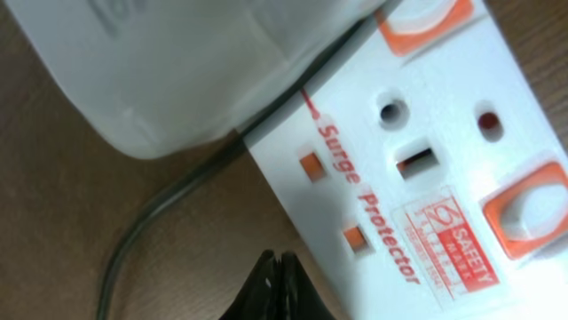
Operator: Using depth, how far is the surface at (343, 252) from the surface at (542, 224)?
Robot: About 2.0 inches
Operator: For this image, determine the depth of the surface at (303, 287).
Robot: About 2.6 inches
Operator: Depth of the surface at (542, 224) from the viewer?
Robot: About 2.8 inches
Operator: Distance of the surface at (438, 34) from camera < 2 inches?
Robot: No
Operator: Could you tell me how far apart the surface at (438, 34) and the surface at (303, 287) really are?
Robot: About 2.7 inches
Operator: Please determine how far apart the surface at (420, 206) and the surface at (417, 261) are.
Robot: About 0.6 inches
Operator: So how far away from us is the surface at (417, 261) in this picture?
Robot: About 3.1 inches
